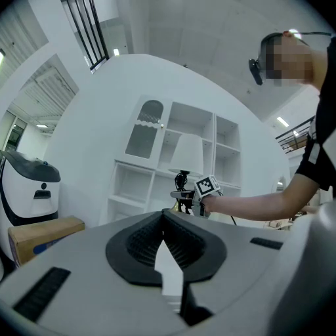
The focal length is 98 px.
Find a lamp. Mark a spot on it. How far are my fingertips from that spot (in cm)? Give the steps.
Where the fingertips would meet: at (170, 211), depth ≈ 11.0 cm
Lamp: at (189, 154), depth ≈ 38.0 cm
Ahead = object depth - fingertip depth = 38.0 - 11.0 = 27.0 cm
Right of the fingertips ≈ 9.5 cm
Down from the fingertips ≈ -10.1 cm
Total distance = √(ahead² + right² + down²) = √(27.0² + 9.5² + (-10.1)²) = 30.4 cm
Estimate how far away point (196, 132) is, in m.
1.03
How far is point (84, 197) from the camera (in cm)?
80.2
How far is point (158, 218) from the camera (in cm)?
9.6
